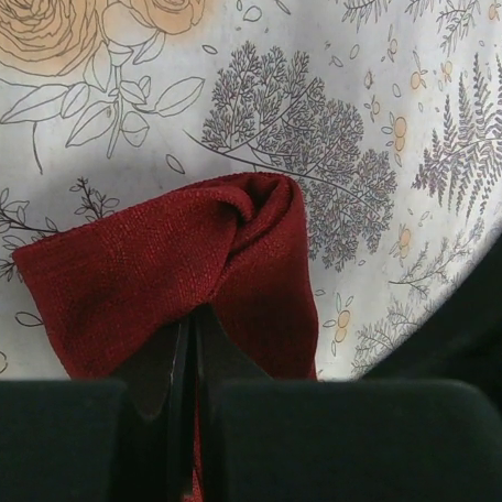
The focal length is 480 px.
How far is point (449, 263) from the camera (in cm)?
29.6
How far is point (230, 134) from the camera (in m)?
0.16
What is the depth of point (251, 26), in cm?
15.5
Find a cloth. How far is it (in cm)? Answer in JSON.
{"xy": [171, 253], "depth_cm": 12.0}
